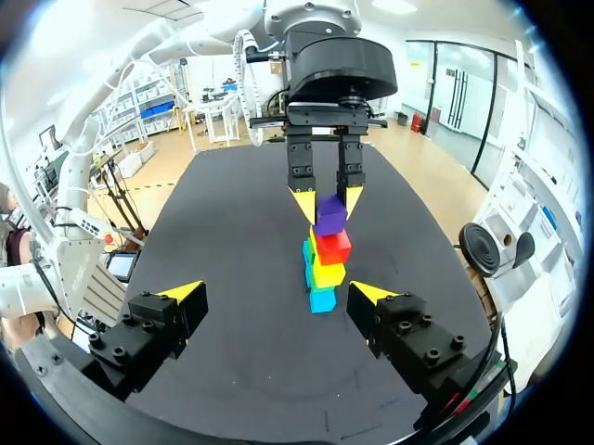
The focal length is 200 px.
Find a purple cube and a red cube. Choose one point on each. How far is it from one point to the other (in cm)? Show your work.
Purple cube: pixel (330, 210), depth ≈ 18.9 cm
Red cube: pixel (332, 249), depth ≈ 19.7 cm
Gap in the image plane ≈ 4.0 cm
Depth gap = 19.7 - 18.9 = 0.8 cm
Total distance = √(gap in the image plane² + depth gap²) = √(4.0² + 0.8²) = 4.1 cm
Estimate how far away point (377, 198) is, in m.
0.443
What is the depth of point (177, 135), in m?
3.313
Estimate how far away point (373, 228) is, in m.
0.372
